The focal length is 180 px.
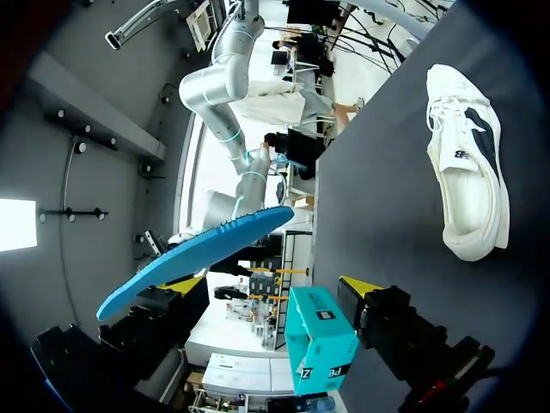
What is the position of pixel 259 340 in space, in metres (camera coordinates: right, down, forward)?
(-0.294, 2.619, 3.001)

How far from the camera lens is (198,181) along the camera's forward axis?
10.774 feet

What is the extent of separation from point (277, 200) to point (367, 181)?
2818mm

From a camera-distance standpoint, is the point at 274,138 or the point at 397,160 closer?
the point at 397,160

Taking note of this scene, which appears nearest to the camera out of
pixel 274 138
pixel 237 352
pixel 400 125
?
pixel 400 125

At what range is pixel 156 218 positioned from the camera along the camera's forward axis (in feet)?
9.33

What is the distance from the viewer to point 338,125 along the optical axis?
2.56 meters

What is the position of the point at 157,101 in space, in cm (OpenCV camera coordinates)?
(-221.6, -208.4, 247.7)

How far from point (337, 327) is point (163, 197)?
3.33m

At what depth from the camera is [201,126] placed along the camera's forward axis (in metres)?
3.16

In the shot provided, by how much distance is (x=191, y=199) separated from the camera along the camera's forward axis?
3.24 m

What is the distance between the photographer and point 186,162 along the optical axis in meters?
2.91

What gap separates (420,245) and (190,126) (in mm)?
3624

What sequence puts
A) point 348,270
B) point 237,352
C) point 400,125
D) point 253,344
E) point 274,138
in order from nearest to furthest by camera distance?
point 400,125, point 348,270, point 274,138, point 237,352, point 253,344

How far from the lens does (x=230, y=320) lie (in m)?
3.25

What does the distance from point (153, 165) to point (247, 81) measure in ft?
10.87

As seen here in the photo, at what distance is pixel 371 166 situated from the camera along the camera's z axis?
0.46 m

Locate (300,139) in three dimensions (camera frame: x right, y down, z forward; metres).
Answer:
(0.353, -0.939, 2.253)

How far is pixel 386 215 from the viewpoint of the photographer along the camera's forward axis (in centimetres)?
38.3

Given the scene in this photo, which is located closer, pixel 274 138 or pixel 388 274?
pixel 388 274

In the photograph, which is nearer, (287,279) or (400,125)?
(400,125)

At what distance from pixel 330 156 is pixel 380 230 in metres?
0.53

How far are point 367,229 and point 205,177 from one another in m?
3.31
